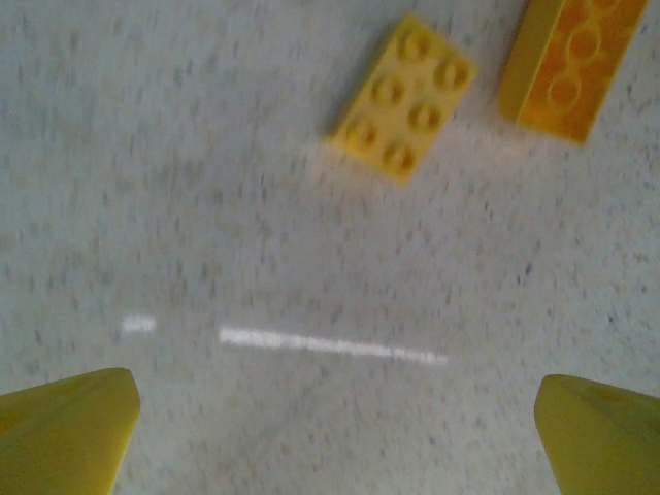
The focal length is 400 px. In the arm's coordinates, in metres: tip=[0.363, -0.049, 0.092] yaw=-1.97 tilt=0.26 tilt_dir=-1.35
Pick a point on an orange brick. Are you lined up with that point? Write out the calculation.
Orange brick: pixel (572, 64)
Spot straight below the gripper: (295, 269)
Gap right in the image: about 0.096 m
Gap up in the image: about 0.079 m
Image right, in the arm's axes = (cos(yaw), sin(yaw)) = (cos(-1.97), sin(-1.97)) = (-0.389, -0.921)
Image up, in the arm's axes = (-sin(yaw), cos(yaw)) = (0.921, -0.389)
Move = gap right * image right + gap up * image up = 0.096 * (-0.389, -0.921) + 0.079 * (0.921, -0.389) = (0.035, -0.119) m
Target = tip + move = (0.363, -0.049) + (0.035, -0.119) = (0.398, -0.168) m
Length of the move = sqrt(0.035^2 + (-0.119)^2) = 0.124 m
Lined up (within 0.02 m)? 0.124 >= 0.02, so no
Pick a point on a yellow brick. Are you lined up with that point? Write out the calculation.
Yellow brick: pixel (404, 100)
Spot straight below the gripper: (295, 269)
Gap right in the image: about 0.036 m
Gap up in the image: about 0.066 m
Image right, in the arm's axes = (cos(yaw), sin(yaw)) = (cos(-1.97), sin(-1.97)) = (-0.389, -0.921)
Image up, in the arm's axes = (-sin(yaw), cos(yaw)) = (0.921, -0.389)
Move = gap right * image right + gap up * image up = 0.036 * (-0.389, -0.921) + 0.066 * (0.921, -0.389) = (0.047, -0.059) m
Target = tip + move = (0.363, -0.049) + (0.047, -0.059) = (0.410, -0.108) m
Length of the move = sqrt(0.047^2 + (-0.059)^2) = 0.075 m
Lined up (within 0.02 m)? 0.075 >= 0.02, so no
